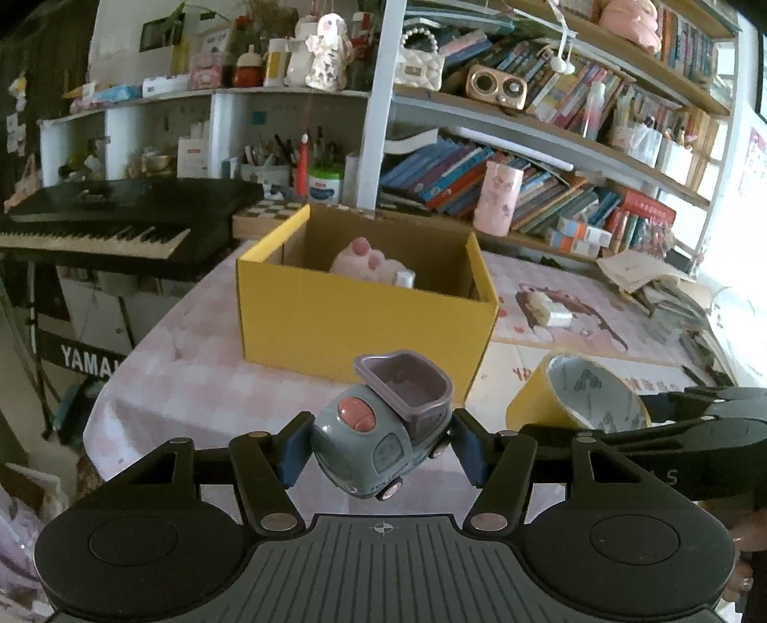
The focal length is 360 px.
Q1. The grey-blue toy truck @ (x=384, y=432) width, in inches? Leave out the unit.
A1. 1.5

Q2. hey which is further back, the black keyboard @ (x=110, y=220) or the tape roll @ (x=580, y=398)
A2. black keyboard

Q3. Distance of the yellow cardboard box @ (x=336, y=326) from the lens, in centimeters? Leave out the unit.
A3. 32.5

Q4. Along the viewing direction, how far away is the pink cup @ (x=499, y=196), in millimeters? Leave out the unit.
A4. 728

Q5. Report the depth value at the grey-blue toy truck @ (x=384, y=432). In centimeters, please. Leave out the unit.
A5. 11.5

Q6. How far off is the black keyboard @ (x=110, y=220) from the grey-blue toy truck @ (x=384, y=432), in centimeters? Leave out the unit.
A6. 83.5

